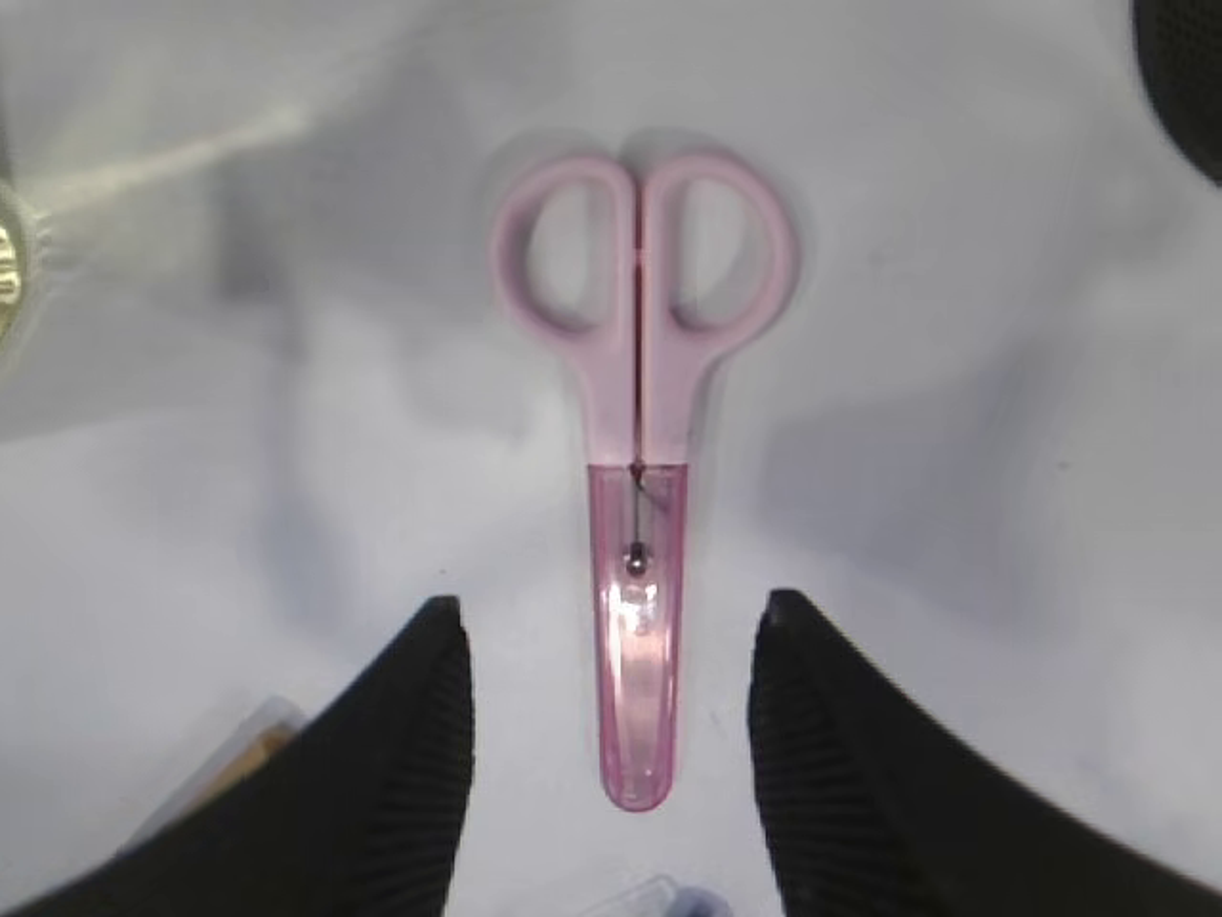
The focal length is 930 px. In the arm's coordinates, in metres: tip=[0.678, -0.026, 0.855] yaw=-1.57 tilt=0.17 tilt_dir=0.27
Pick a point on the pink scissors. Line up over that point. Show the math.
Pink scissors: pixel (640, 440)
Where the gripper would land: (613, 482)
Offset right in the picture ≈ 0.005 m
Offset up in the picture ≈ 0.008 m
Picture right, in the arm's axes = (cos(yaw), sin(yaw)) = (cos(-1.57), sin(-1.57)) = (0.001, -1.000)
Picture up, in the arm's axes = (-sin(yaw), cos(yaw)) = (1.000, 0.001)
Move = offset right × picture right + offset up × picture up = 0.005 × (0.001, -1.000) + 0.008 × (1.000, 0.001) = (0.008, -0.005) m
New position = tip + move = (0.678, -0.026) + (0.008, -0.005) = (0.686, -0.031) m
Distance to move = √(0.008² + (-0.005)²) = 0.009 m
Already lined up (within 0.02 m)? 0.009 < 0.02, so yes
